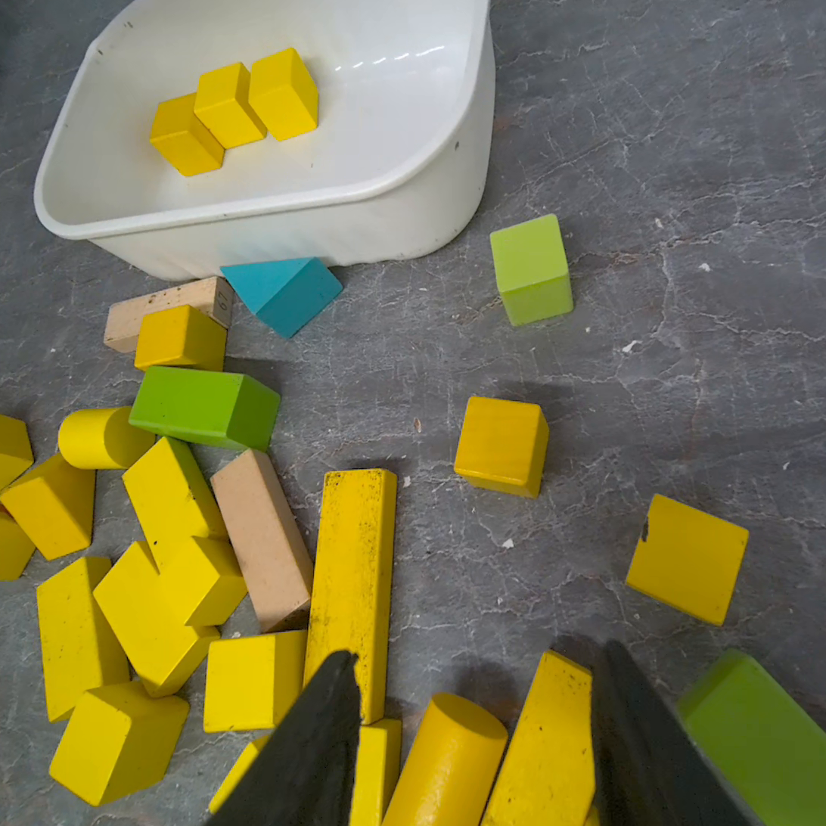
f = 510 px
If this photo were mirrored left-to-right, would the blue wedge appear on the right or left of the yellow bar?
right

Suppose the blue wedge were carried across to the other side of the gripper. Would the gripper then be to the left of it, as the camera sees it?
yes

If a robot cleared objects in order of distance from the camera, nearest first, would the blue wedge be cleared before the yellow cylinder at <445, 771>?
no

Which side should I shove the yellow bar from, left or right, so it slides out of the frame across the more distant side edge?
right

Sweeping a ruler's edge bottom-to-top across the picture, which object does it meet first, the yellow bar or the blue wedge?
the yellow bar

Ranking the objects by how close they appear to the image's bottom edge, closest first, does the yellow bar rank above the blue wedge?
yes

